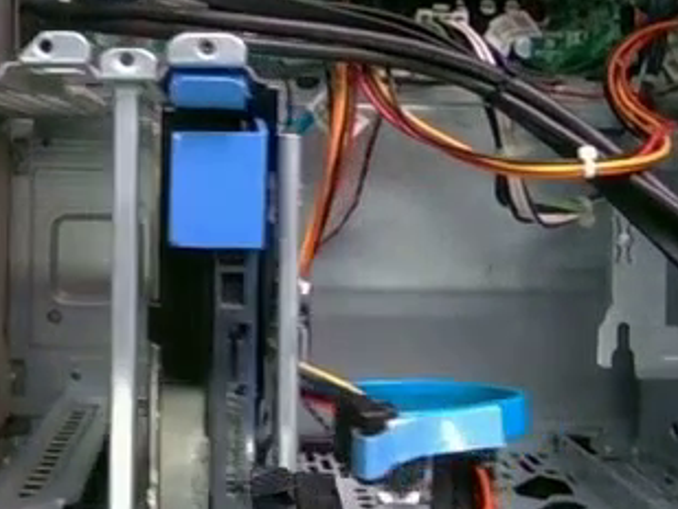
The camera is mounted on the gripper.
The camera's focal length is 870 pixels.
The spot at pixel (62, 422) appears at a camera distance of 31.1 cm.
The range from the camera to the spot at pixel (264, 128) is 20.1 cm.
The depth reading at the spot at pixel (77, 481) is 25.0 cm.
